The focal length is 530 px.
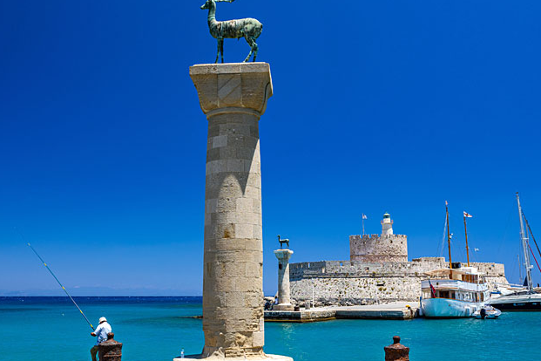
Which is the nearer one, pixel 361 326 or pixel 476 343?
pixel 476 343

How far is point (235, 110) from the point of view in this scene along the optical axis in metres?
7.87

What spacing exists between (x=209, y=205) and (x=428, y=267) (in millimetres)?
38926

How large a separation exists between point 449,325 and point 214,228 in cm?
2652

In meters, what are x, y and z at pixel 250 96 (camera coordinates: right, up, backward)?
(-0.29, 1.23, -7.79)

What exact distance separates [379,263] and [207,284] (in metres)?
35.7

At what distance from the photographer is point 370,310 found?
111 feet

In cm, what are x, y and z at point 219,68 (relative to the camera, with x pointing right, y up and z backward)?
(-74, 163, -779)

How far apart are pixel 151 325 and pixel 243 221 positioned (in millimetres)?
34078

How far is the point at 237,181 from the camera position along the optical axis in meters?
7.69

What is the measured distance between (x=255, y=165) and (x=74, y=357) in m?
15.9

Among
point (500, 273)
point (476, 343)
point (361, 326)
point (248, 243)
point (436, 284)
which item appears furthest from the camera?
point (500, 273)

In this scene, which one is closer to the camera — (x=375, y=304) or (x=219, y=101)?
(x=219, y=101)

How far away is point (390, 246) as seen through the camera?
44.8m

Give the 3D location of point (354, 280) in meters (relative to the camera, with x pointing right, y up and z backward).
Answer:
(6.54, -7.79, -41.79)

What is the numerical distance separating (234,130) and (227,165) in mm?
528

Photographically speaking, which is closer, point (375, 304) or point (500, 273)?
point (375, 304)

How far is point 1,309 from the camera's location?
79.5 metres

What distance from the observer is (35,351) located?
73.3 feet

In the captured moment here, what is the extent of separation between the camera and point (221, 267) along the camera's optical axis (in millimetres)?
7474

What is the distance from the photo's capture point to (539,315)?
136ft

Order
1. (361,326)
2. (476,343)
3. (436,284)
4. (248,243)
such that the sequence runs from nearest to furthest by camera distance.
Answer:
(248,243) < (476,343) < (361,326) < (436,284)

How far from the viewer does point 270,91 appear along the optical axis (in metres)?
8.19
